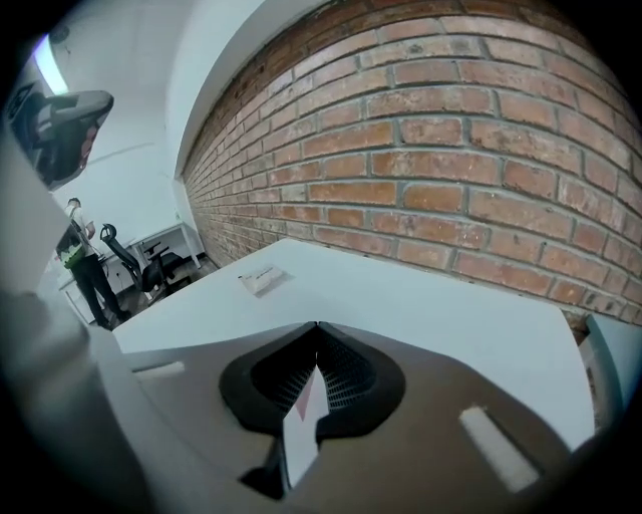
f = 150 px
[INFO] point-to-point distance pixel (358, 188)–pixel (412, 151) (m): 0.13
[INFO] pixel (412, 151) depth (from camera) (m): 0.21
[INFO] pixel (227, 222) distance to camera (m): 0.90
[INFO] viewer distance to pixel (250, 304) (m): 0.25
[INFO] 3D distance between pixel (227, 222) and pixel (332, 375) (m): 1.06
